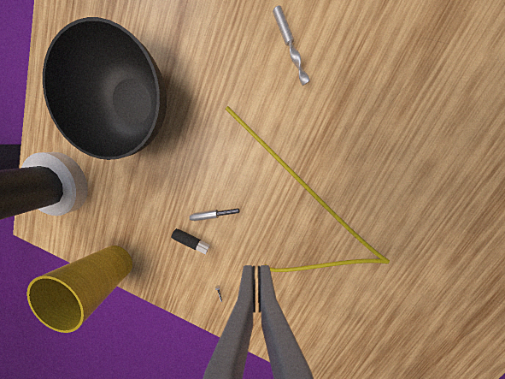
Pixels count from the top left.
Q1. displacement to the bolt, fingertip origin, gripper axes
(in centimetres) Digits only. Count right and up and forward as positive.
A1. -5.2, -11.9, 11.8

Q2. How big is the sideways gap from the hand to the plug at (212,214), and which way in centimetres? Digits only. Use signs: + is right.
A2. -5.5

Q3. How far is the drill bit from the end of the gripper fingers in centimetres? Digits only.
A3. 22.5

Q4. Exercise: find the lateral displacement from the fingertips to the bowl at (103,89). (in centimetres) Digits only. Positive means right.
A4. -18.9

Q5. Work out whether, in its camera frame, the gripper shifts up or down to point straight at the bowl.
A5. up

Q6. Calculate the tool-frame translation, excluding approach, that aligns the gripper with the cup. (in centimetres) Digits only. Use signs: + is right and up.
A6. -19.4, -7.2

